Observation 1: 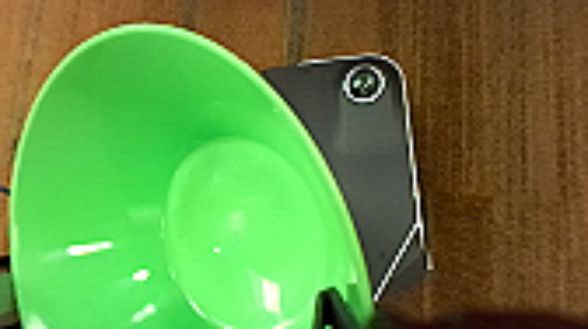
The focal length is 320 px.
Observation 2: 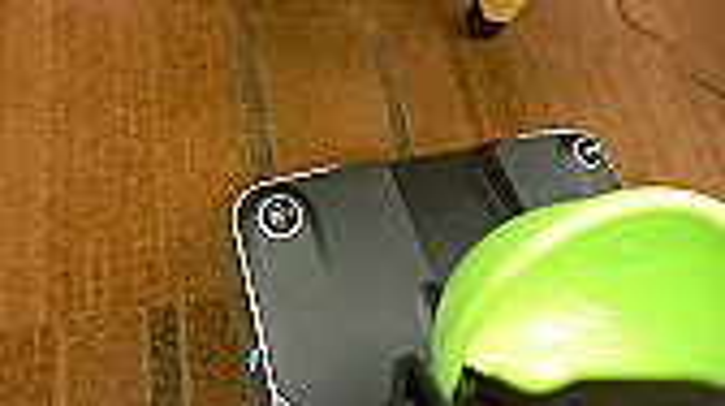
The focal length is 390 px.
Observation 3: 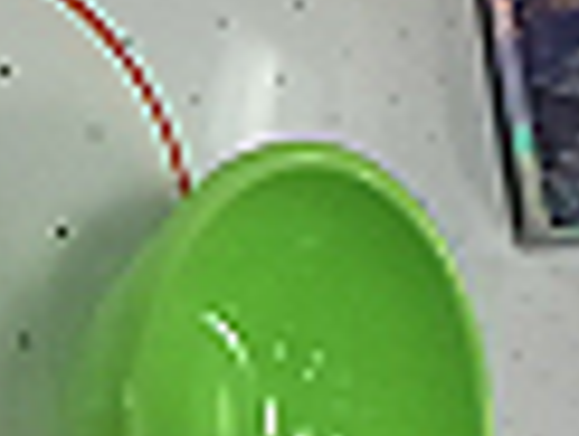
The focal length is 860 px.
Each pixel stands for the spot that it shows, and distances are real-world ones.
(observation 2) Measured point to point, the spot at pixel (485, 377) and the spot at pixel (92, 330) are 706 mm apart.
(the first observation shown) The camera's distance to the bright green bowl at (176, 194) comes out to 184 mm.
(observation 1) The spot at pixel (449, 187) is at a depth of 658 mm.
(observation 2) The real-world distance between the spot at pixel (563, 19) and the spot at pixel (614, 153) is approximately 472 mm.
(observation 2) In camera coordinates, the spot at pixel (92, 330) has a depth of 632 mm.
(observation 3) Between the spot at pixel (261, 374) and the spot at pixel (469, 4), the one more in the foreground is the spot at pixel (261, 374).
